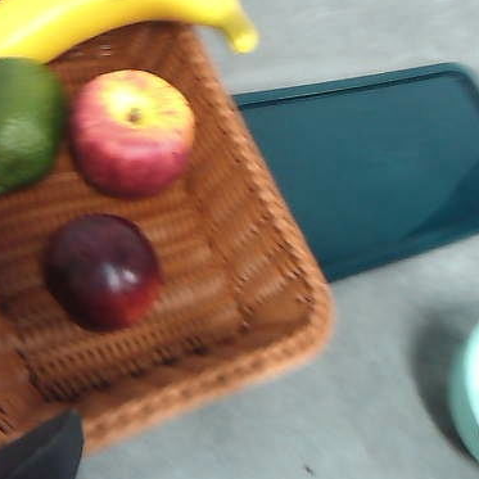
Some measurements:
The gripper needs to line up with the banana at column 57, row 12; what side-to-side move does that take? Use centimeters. Left 13.7 cm.
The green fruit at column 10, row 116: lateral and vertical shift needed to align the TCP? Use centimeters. Left 14.9 cm, up 4.5 cm.
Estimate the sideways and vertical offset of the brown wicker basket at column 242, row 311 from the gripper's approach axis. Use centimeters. Left 2.8 cm, down 7.5 cm.
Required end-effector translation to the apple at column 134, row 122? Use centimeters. Left 8.6 cm, up 4.0 cm, forward 23.6 cm.
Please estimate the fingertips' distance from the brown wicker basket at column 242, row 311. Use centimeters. 24.9 cm.
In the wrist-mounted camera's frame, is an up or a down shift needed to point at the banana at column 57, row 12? Up.
